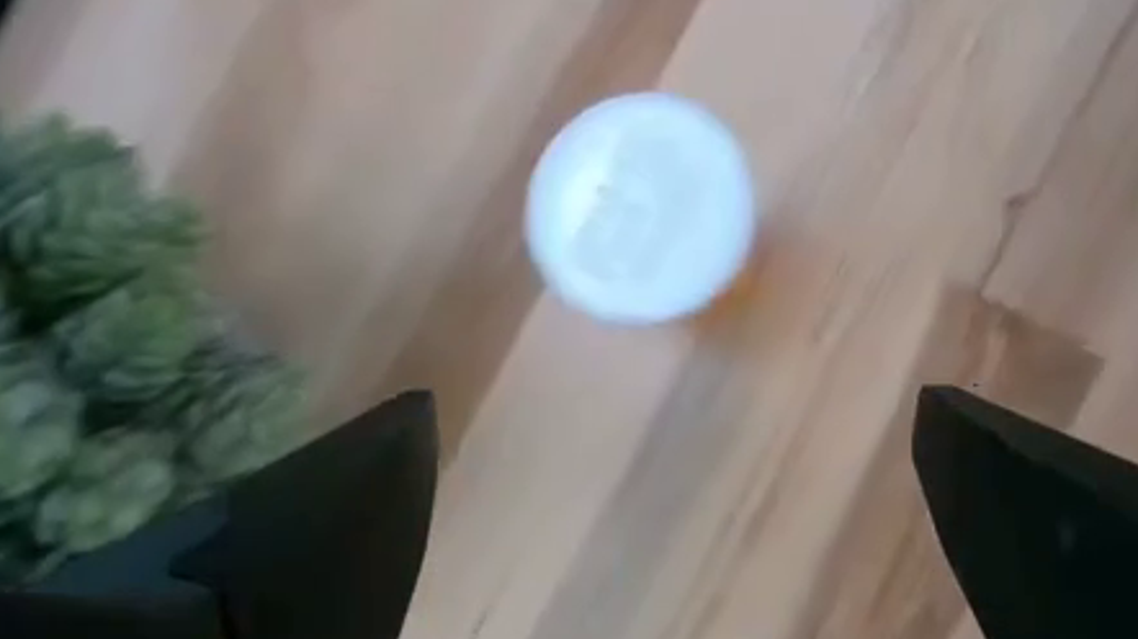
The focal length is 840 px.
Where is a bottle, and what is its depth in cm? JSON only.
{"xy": [642, 207], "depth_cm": 16.8}
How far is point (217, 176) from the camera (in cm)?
27.6
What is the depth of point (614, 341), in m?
0.236
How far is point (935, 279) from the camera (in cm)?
21.5
